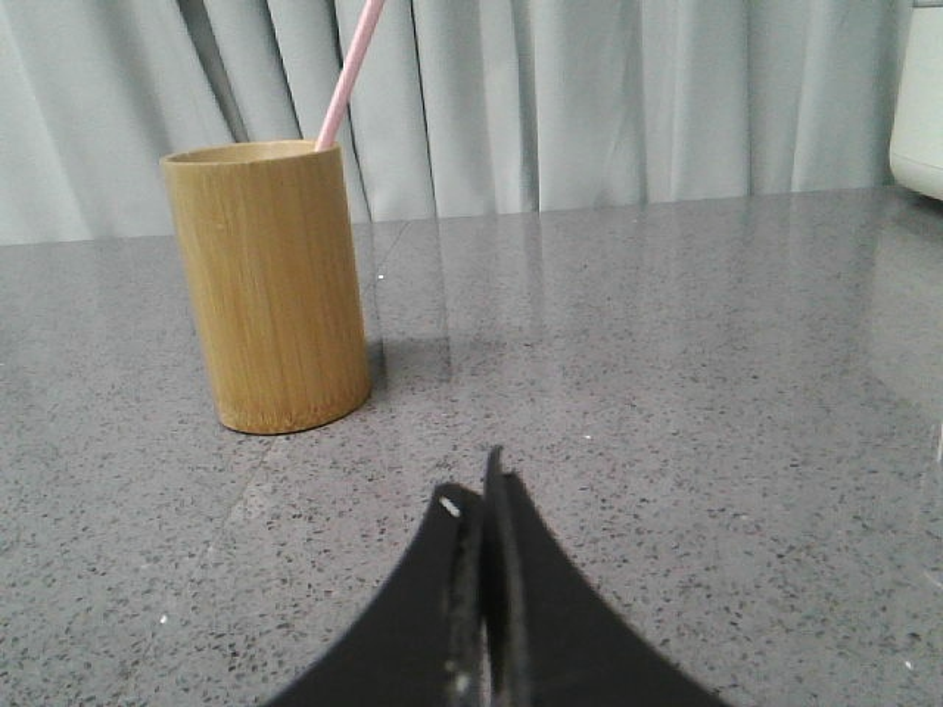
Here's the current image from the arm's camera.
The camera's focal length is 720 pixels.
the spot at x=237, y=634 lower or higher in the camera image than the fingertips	lower
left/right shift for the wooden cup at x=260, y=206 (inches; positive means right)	-3.7
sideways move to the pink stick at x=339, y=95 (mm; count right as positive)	-65
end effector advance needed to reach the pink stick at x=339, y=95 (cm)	26.4
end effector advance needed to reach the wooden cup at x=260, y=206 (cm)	21.4
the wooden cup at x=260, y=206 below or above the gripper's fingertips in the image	above
